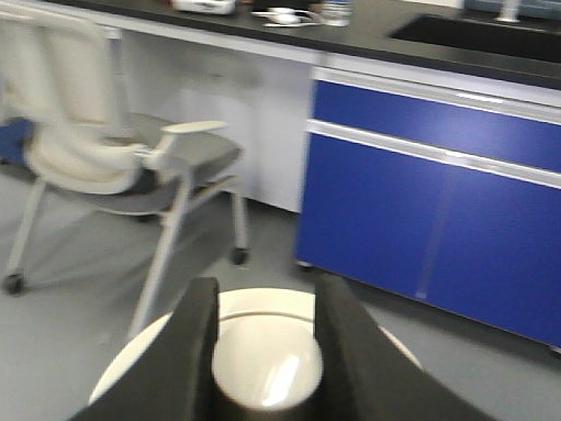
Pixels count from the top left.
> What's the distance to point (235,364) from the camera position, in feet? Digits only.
0.3
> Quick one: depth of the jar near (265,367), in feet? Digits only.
0.3
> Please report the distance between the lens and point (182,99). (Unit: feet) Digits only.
6.9
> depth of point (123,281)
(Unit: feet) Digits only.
5.6
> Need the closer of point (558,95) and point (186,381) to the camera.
point (186,381)
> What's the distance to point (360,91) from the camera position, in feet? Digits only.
4.5
